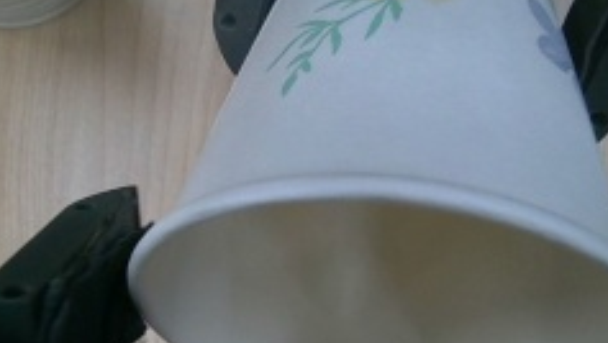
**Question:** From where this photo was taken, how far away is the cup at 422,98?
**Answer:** 6.0 centimeters

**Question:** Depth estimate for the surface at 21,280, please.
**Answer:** 6.5 centimeters

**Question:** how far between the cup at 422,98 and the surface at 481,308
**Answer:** 4.7 centimeters

